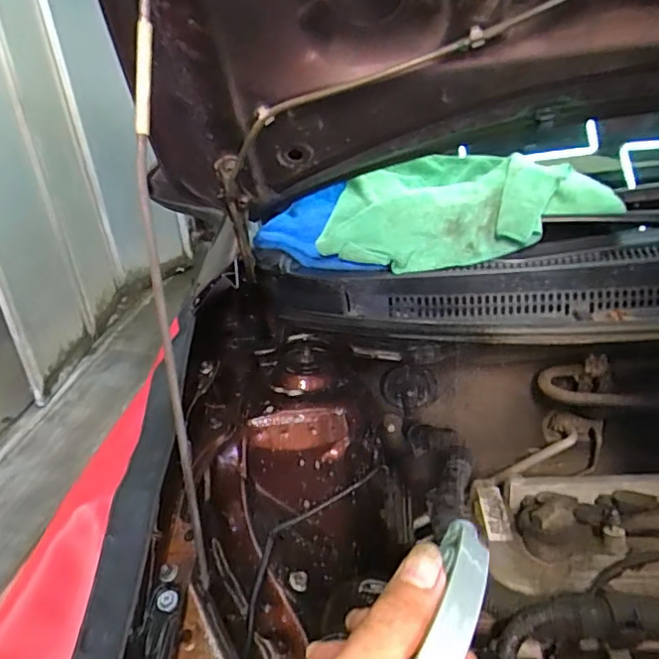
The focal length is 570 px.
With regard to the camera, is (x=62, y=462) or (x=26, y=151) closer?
(x=62, y=462)

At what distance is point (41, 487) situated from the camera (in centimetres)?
191.7

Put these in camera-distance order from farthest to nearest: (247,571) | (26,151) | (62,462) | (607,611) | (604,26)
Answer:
(26,151), (62,462), (247,571), (604,26), (607,611)

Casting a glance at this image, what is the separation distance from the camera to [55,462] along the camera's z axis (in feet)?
6.66

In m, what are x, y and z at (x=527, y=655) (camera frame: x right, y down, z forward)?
(0.172, 0.283, 0.498)

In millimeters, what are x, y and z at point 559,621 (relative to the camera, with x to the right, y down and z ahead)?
(191, 243, 478)

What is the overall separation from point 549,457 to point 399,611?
707 mm

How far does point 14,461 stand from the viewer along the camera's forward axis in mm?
1992

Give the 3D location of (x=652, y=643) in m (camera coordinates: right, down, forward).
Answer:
(0.280, 0.272, 0.497)

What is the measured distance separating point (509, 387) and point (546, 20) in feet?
1.58

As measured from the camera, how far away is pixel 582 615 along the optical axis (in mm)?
476

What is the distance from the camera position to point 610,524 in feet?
1.81

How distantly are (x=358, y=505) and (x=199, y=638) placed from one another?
0.972ft

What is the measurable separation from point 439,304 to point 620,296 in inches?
7.66

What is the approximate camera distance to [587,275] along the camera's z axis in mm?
615

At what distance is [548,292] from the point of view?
636 millimetres

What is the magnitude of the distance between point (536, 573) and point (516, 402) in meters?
0.32

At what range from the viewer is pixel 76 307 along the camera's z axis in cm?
265.5

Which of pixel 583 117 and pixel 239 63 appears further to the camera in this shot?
pixel 583 117

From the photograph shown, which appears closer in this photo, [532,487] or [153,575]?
[153,575]

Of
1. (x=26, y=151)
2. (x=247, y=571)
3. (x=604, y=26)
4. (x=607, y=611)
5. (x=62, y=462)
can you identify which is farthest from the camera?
(x=26, y=151)

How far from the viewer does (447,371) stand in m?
0.82

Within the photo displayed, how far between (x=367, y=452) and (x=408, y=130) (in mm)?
380
